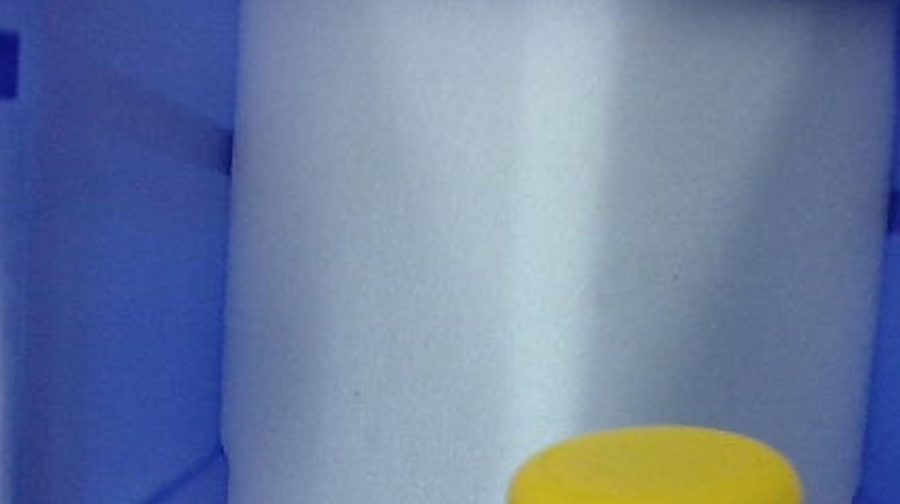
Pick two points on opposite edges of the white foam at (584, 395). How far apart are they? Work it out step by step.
Actual size ≈ 17.0 cm
Opposite edges: (227, 376), (860, 411)
Size in pixels = √((860 - 227)² + (411 - 376)²) = 634 px
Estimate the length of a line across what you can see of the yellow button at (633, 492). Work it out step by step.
Actual size ≈ 4.2 cm
Opposite edges: (509, 492), (802, 492)
Size in pixels = 802 - 509 = 293 px
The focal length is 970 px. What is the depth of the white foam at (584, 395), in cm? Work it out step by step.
Distance = focal length × actual size / size in pixels = 970 × 17.0 / 634 = 26.0 cm
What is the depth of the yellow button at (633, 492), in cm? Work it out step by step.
Distance = focal length × actual size / size in pixels = 970 × 4.2 / 293 = 13.9 cm
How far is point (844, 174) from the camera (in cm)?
26.3
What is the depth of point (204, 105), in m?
0.221
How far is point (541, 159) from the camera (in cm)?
25.6
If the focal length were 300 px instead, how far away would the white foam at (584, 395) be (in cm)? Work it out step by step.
Distance = focal length × actual size / size in pixels = 300 × 17.0 / 634 = 8.0 cm
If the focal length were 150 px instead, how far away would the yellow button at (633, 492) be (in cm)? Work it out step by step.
Distance = focal length × actual size / size in pixels = 150 × 4.2 / 293 = 2.2 cm
